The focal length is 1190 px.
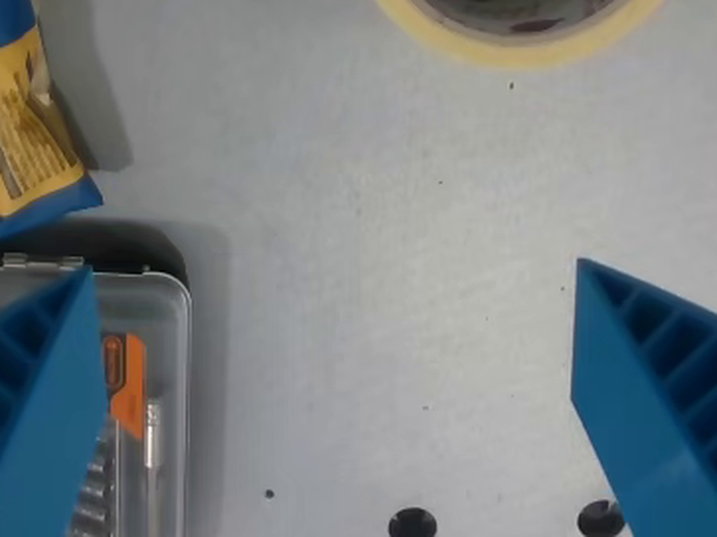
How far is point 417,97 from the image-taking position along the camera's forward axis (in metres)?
0.38

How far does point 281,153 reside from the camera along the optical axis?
15.05 inches

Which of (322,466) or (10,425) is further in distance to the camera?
(322,466)

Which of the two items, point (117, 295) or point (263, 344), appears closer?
point (117, 295)

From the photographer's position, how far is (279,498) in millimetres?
436

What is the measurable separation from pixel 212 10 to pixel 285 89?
0.03 meters

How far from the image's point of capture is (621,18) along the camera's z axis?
0.32 meters

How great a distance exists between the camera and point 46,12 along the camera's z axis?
361 millimetres

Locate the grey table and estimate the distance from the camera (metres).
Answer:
(380, 251), 0.397 metres

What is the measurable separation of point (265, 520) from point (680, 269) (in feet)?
0.57

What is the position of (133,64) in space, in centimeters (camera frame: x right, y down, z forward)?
(-6.9, -6.3, 36.9)

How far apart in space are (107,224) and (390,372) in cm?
10.9

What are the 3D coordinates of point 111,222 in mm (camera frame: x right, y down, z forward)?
(-81, -15, 390)

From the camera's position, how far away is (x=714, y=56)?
373 millimetres

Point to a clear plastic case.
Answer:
(133, 447)

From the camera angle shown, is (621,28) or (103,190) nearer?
(621,28)

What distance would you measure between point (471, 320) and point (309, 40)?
0.11 meters

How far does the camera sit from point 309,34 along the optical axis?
366 millimetres

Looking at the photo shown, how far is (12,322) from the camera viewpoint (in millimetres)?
133
